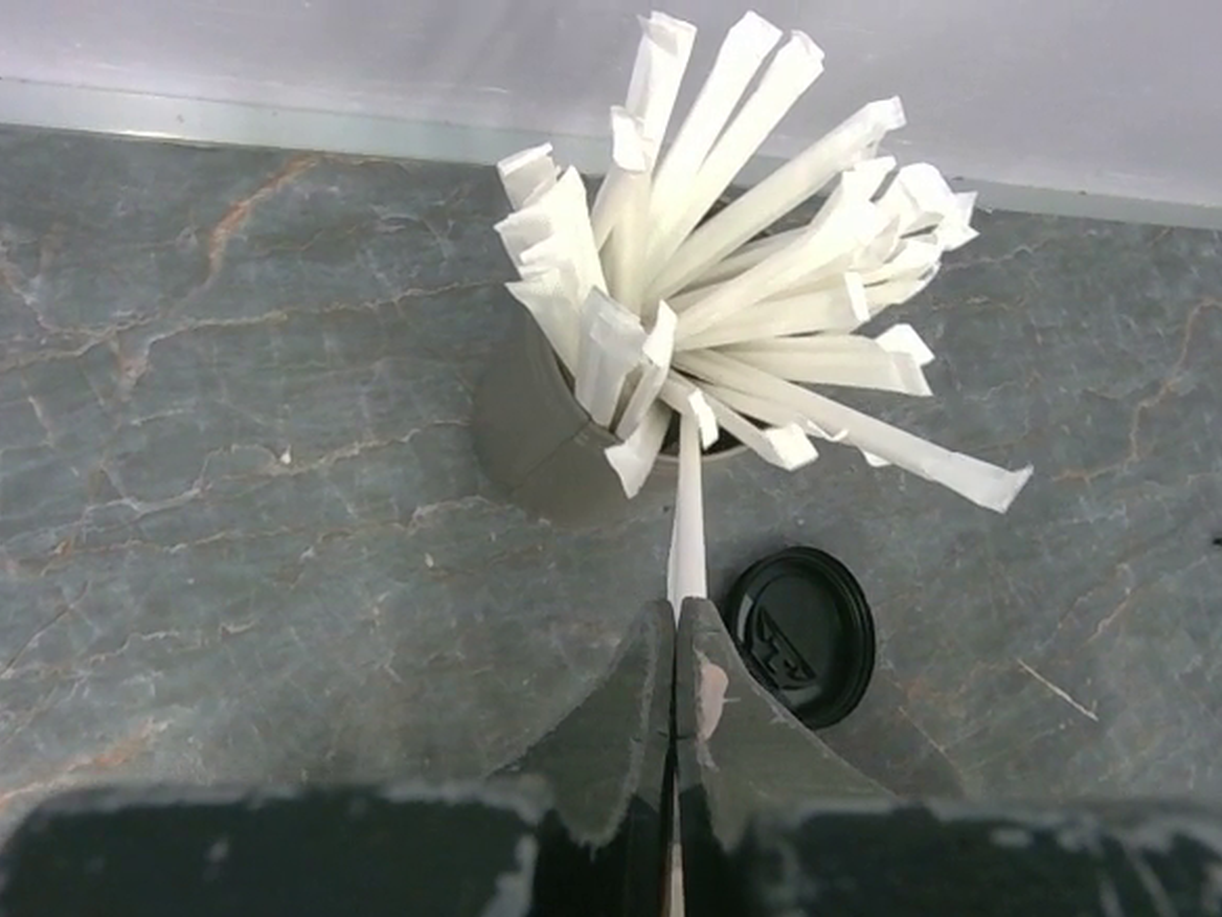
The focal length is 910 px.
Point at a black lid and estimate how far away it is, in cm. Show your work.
Location: (794, 608)
Opposite edges: (768, 557), (846, 714)
Apparent size = √((846 − 768)² + (714 − 557)²) = 175 px
Actual size ≈ 9.2 cm
Depth = focal length × actual size / apparent size = 910 × 9.2 / 175 = 47.8 cm
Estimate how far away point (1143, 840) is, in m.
0.032
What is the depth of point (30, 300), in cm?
38.6
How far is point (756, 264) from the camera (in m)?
0.306
